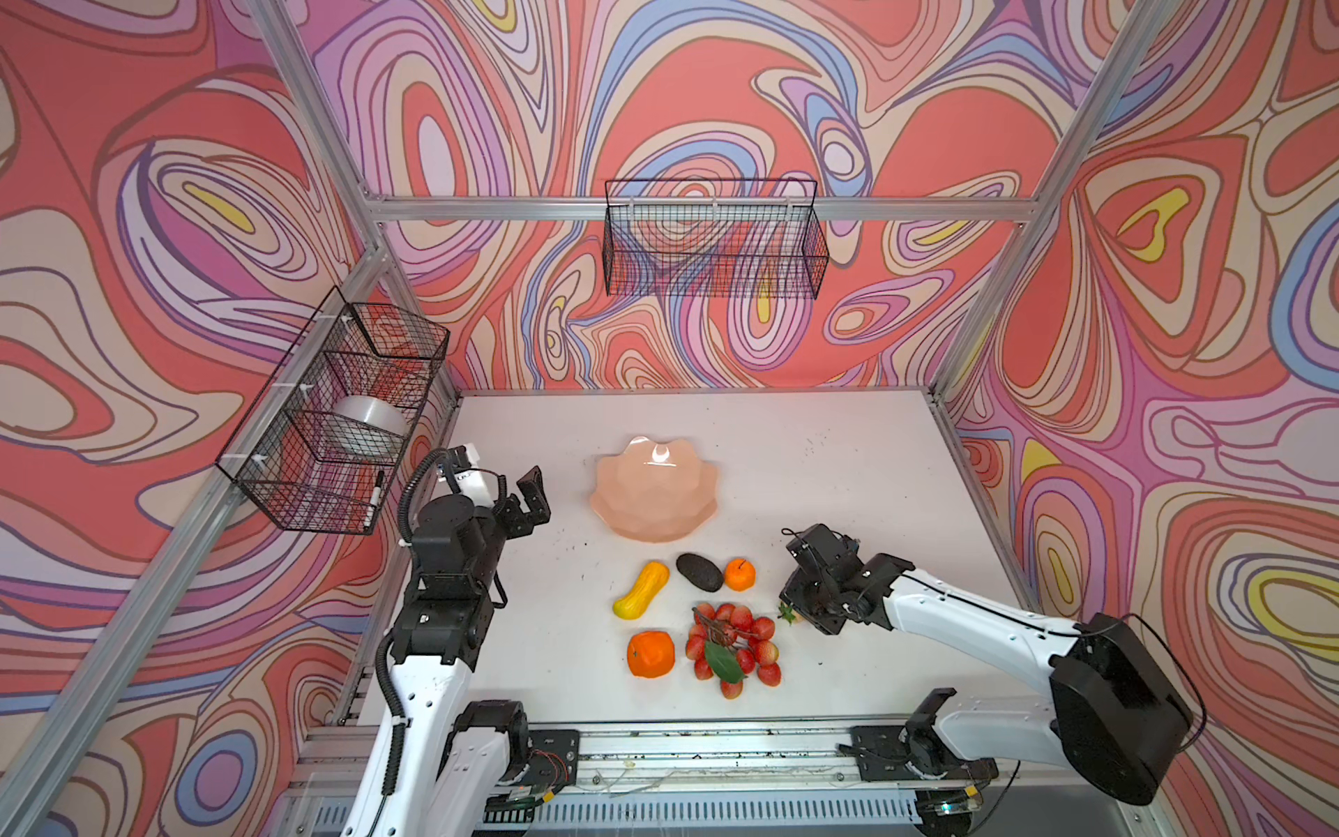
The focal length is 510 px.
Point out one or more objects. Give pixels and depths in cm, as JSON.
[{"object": "silver tape roll", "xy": [374, 409], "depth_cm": 76.1}, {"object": "red fake grape bunch", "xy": [728, 642], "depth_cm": 82.2}]
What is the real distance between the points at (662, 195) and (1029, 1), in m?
0.595
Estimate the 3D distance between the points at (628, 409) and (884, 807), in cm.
89.8
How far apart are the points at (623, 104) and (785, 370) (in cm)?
65.7
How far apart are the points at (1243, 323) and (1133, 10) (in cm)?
48.7
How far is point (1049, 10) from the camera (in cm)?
73.6
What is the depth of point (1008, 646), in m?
0.480
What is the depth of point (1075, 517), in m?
0.848
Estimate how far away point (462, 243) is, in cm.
98.7
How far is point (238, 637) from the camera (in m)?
0.658
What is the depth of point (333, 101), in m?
0.800
